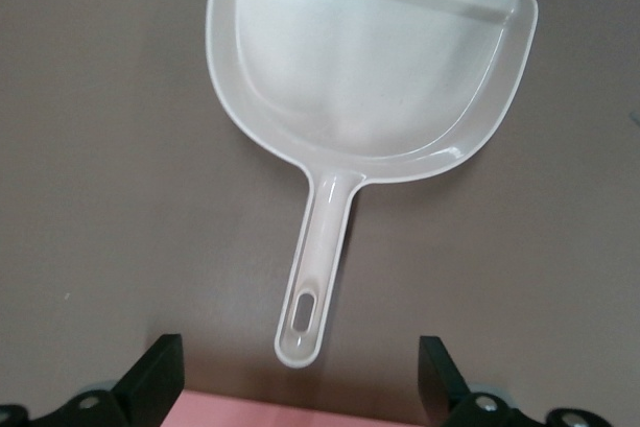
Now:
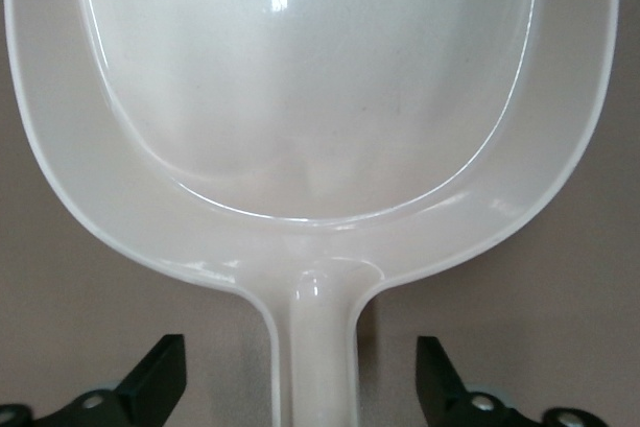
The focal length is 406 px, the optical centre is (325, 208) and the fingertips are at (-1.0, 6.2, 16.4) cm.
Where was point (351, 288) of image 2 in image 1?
[351, 183]
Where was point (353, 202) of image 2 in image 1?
[361, 147]
